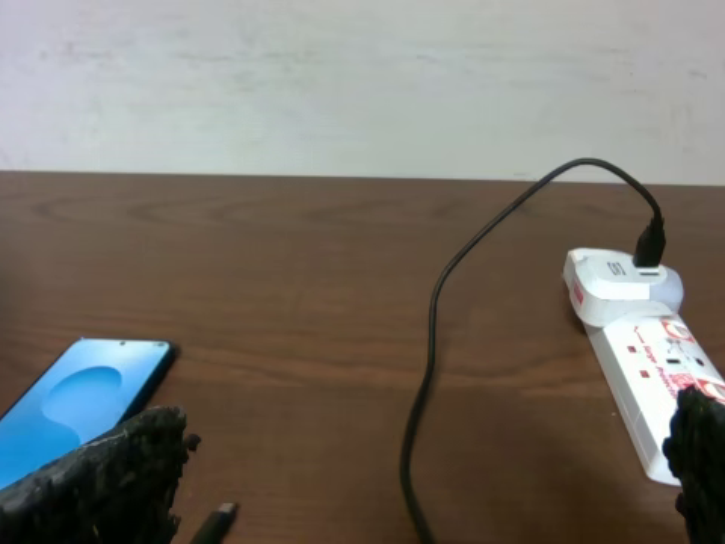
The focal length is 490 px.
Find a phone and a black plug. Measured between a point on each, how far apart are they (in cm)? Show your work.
Phone: pixel (92, 390), depth ≈ 30.3 cm
Black plug: pixel (650, 247), depth ≈ 32.3 cm
Offset across the image ≈ 36.8 cm
Depth offset = 32.3 - 30.3 = 2.0 cm
Straight-line distance = √(offset across the image² + depth offset²) = √(36.8² + 2.0²) = 36.9 cm
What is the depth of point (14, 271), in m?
0.433
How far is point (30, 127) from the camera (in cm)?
59.2
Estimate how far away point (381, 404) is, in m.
0.306
